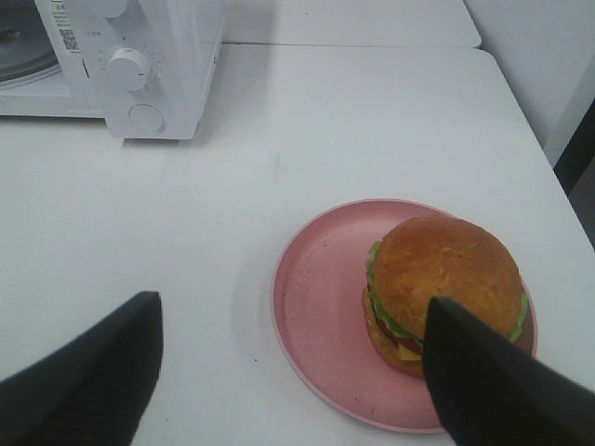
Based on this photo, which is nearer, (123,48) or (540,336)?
(540,336)

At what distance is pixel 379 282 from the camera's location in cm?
31.1

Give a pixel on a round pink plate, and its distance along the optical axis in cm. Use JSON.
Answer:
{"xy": [315, 296], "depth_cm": 39.4}

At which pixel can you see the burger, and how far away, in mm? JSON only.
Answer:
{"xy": [446, 280], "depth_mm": 282}

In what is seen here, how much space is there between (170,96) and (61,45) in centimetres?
10.6

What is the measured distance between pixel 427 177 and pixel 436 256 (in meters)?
0.231

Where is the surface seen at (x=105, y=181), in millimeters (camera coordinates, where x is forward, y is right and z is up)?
(499, -205, 27)

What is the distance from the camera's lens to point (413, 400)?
0.337m

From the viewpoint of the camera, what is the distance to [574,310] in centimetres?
39.7

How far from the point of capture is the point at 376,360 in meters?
0.357

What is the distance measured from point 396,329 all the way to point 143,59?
33.4 cm

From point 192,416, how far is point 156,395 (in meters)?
0.033

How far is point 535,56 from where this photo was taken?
1.948 ft

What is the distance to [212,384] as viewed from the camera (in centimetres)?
35.3

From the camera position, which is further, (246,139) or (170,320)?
(246,139)

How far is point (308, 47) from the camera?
68.8 centimetres

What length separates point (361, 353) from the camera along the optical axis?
1.187ft

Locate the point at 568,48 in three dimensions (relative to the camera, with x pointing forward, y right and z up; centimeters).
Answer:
(52.4, 30.2, 17.6)

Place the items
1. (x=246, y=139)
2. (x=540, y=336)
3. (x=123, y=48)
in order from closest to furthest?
(x=540, y=336)
(x=123, y=48)
(x=246, y=139)
